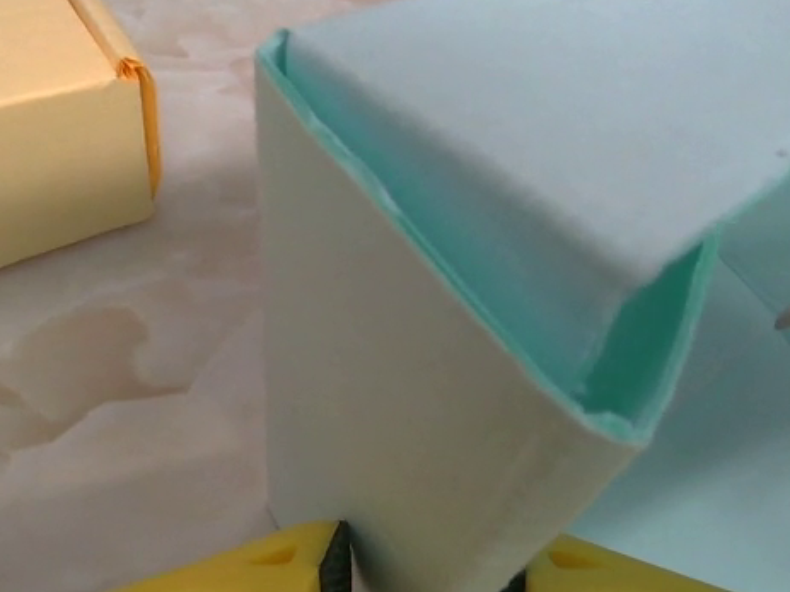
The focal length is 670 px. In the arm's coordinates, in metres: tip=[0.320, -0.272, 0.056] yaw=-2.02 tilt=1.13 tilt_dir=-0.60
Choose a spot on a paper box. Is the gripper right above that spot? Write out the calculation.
Paper box: at (23, 152)
Spot straight below the gripper: (424, 555)
Offset right in the image ≈ -0.078 m
Offset up in the image ≈ 0.070 m
Image right, in the arm's axes = (cos(yaw), sin(yaw)) = (cos(-2.02), sin(-2.02)) = (-0.434, -0.901)
Image up, in the arm's axes = (-sin(yaw), cos(yaw)) = (0.901, -0.434)
Move = offset right × image right + offset up × image up = -0.078 × (-0.434, -0.901) + 0.070 × (0.901, -0.434) = (0.097, 0.040) m
New position = tip + move = (0.320, -0.272) + (0.097, 0.040) = (0.417, -0.232) m
Distance to move = √(0.097² + 0.040²) = 0.105 m
Lined up (within 0.02 m)? 0.105 ≥ 0.02, so no
